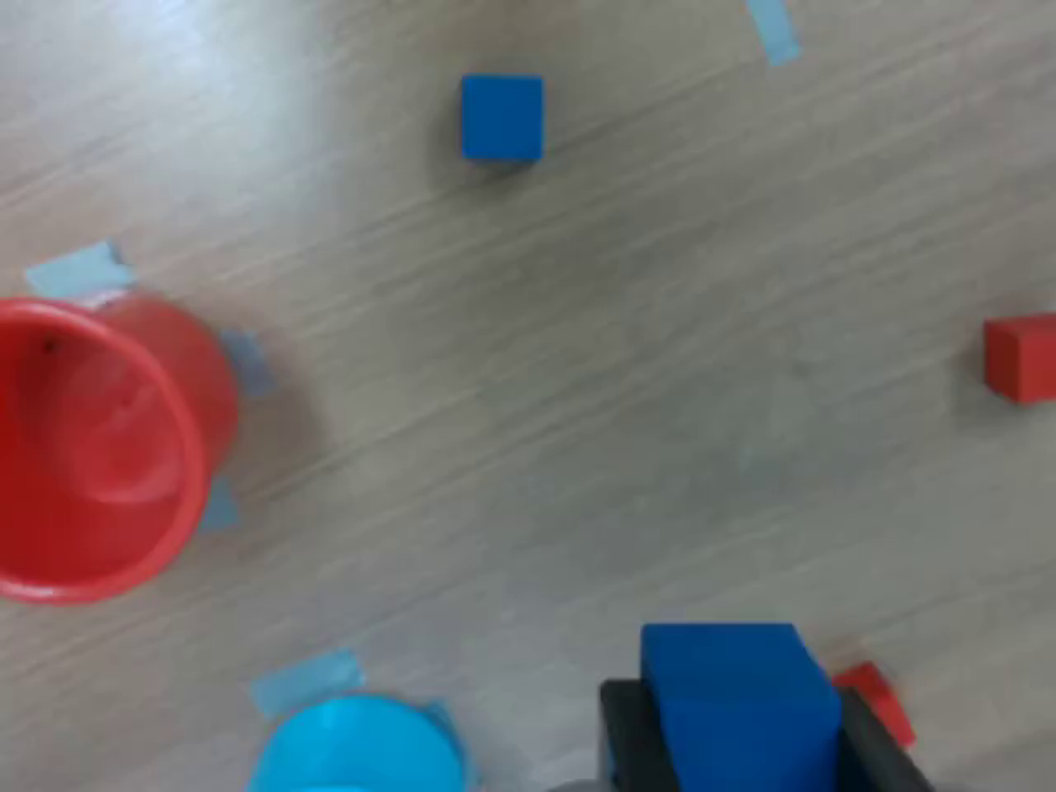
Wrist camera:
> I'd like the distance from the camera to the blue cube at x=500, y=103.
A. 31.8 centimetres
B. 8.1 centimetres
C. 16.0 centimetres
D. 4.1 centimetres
A
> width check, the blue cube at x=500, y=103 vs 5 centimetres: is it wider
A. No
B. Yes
A
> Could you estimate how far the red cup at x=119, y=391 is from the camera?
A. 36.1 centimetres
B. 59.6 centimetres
A
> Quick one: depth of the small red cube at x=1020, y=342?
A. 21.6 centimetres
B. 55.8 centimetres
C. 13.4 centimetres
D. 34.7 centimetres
D
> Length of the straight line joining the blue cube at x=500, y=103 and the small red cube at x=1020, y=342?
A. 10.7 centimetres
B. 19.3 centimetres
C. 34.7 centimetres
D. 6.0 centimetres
B
